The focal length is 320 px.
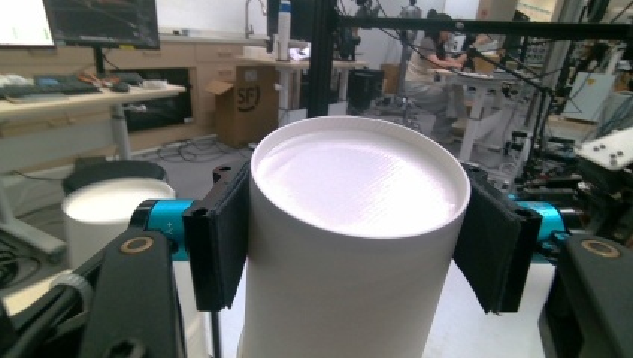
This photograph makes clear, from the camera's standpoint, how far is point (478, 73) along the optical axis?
1.524 m

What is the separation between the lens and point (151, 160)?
2.334 meters

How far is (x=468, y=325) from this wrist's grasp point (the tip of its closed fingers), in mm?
337

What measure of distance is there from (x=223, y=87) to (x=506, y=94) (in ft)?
6.361

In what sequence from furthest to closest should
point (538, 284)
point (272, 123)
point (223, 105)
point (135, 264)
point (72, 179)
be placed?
point (272, 123), point (223, 105), point (72, 179), point (538, 284), point (135, 264)

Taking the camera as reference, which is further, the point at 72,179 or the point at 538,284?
the point at 72,179

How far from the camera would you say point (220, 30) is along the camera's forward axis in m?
3.205

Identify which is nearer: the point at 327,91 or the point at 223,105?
the point at 327,91

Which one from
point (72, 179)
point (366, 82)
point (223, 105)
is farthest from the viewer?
point (366, 82)

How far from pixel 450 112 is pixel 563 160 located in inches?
39.63

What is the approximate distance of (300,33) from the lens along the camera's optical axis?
2831mm

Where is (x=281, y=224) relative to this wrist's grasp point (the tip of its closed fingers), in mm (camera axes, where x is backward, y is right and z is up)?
(38, -19, -4)

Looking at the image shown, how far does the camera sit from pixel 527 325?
36.8 cm

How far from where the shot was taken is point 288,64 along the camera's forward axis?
2170 millimetres

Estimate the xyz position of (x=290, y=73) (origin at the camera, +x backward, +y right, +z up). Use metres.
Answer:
(-2.299, -0.178, 0.738)

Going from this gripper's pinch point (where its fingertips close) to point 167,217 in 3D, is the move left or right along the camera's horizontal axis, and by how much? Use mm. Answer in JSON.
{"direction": "left", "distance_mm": 48}

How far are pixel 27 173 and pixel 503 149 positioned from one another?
380.7cm

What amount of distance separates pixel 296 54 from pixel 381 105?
97.55 inches

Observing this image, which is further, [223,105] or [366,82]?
[366,82]

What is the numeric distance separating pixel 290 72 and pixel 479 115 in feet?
4.952

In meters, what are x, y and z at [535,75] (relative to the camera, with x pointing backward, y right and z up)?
(-1.568, 1.075, 0.500)

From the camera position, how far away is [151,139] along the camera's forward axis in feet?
8.351

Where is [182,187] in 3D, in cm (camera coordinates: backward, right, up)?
(-198.8, -81.6, -6.0)

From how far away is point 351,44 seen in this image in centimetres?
374.4

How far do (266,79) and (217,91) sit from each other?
15.99 inches

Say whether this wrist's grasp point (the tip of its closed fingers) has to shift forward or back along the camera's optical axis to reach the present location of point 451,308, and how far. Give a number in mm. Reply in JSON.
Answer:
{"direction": "forward", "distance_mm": 273}

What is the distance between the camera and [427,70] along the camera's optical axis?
2.958 metres
